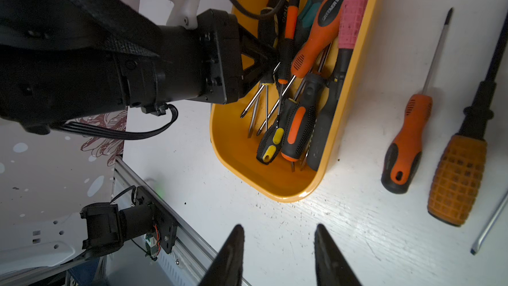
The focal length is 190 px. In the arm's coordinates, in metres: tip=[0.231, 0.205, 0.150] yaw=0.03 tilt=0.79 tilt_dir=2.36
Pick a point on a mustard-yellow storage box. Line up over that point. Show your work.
Mustard-yellow storage box: at (286, 191)
Spot straight below the gripper: (351, 183)
Gap right in the picture ≈ -0.046 m
Gap up in the picture ≈ -0.004 m
Picture right, in the arm's axes = (cos(yaw), sin(yaw)) = (cos(0.03), sin(0.03)) = (1.000, 0.030)
Picture up, in the arm's axes = (-sin(yaw), cos(yaw)) = (-0.030, 1.000)
Move = gap right × picture right + gap up × picture up = -0.046 × (1.000, 0.030) + (-0.004) × (-0.030, 1.000) = (-0.046, -0.005) m
Goal = tip + move = (0.231, 0.205) + (-0.046, -0.005) = (0.185, 0.200) m
Distance to move = √((-0.046)² + (-0.005)²) = 0.046 m
Lined up to begin with (within 0.02 m)? 0.046 ≥ 0.02, so no
